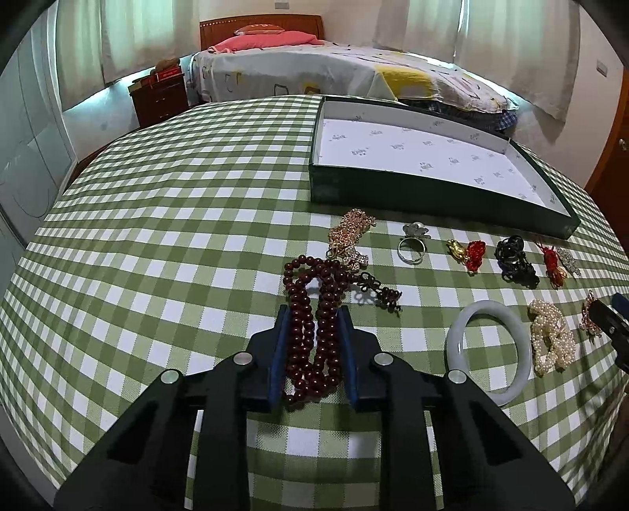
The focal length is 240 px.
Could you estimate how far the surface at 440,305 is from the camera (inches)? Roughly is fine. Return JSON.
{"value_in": 5}

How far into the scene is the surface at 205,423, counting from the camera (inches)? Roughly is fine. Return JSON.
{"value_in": 2}

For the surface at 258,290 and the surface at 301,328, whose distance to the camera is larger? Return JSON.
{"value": "surface at 258,290"}

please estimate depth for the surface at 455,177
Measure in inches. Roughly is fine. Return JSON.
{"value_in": 9}

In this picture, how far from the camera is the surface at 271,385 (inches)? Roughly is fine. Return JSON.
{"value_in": 3}

